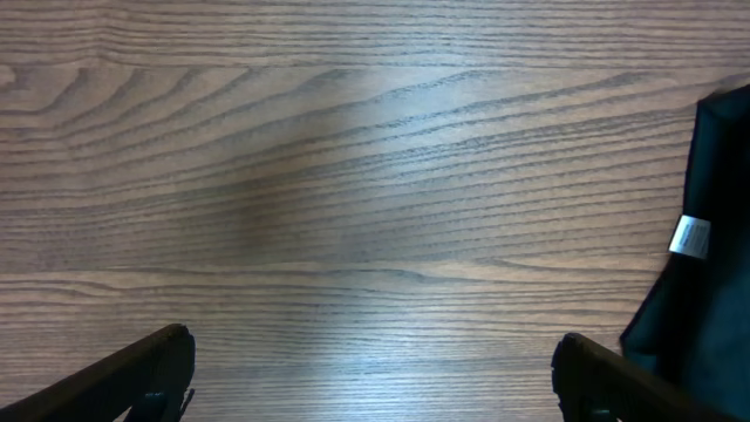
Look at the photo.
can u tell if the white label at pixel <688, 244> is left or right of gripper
From what I can see, right.
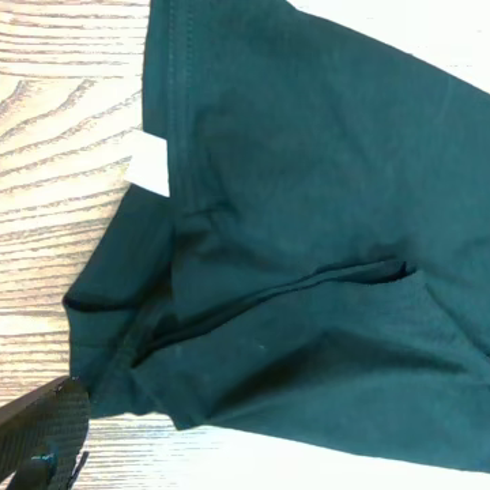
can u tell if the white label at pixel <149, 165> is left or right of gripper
From what I can see, left.
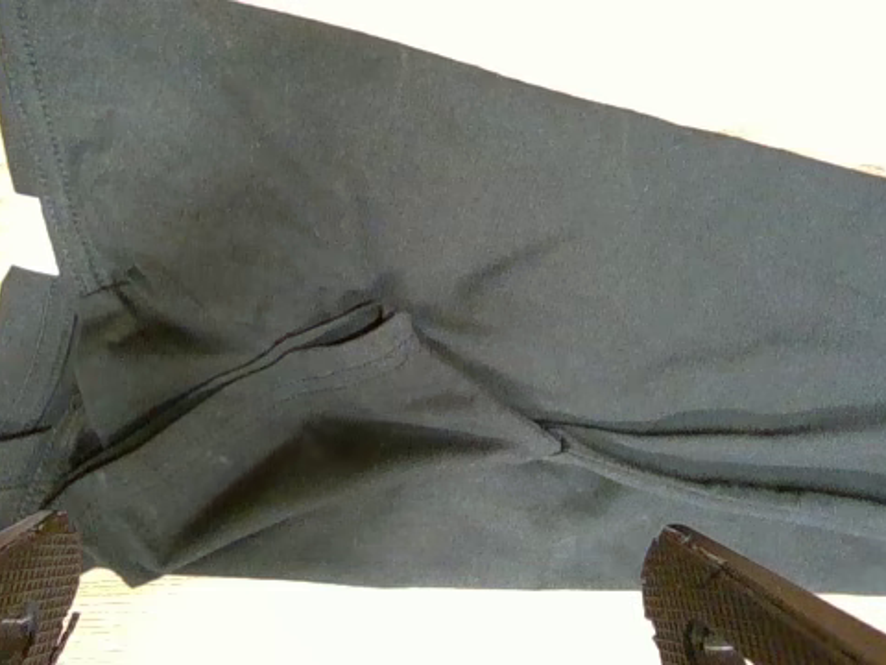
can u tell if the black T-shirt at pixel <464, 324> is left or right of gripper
From what I can see, right.
